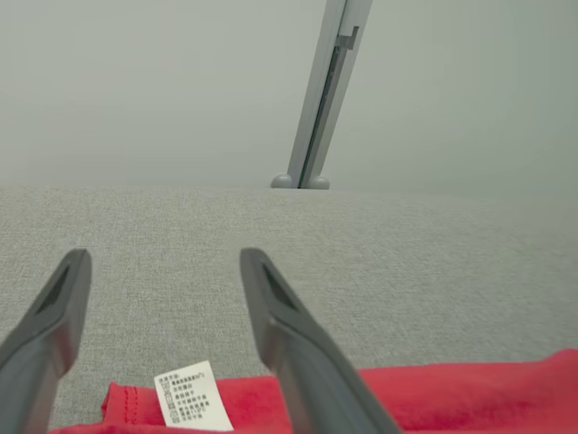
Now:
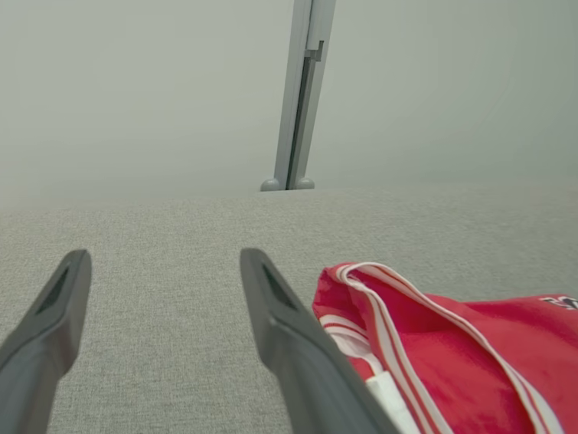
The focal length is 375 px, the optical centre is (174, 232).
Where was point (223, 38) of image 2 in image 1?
[248, 13]
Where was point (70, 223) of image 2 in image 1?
[56, 205]
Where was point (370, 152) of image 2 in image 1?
[393, 156]
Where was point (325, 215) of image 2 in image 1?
[354, 223]
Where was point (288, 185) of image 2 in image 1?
[301, 183]
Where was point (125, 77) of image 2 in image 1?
[135, 47]
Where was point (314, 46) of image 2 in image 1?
[347, 32]
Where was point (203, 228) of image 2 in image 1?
[212, 225]
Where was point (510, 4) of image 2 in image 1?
[563, 8]
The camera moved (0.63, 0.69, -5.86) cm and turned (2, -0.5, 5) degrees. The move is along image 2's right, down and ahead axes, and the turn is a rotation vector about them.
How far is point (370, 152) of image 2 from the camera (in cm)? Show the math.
In image 1: (393, 156)
Lens distortion: small
With the camera's turn undone = (393, 156) rotated by (-2, 0.5, -5) degrees = (389, 150)
Disparity in x = 389 - 370 = 19 px
Pixels from centre = 389 - 174 = 215 px
Depth = (focal length × move right - pixels from centre × move ahead) / disparity = (375 × 0.63 - 215 × (-5.86)) / 19 = (236.25 - (-1259.9)) / 19 = 1496.15 / 19 = 78.7 cm
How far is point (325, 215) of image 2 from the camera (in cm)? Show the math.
In image 1: (354, 223)
Lens distortion: small
With the camera's turn undone = (354, 223) rotated by (-2, 0.5, -5) degrees = (357, 220)
Disparity in x = 357 - 325 = 32 px
Pixels from centre = 357 - 174 = 183 px
Depth = (focal length × move right - pixels from centre × move ahead) / disparity = (375 × 0.63 - 183 × (-5.86)) / 32 = (236.25 - (-1072.38)) / 32 = 1308.63 / 32 = 40.9 cm
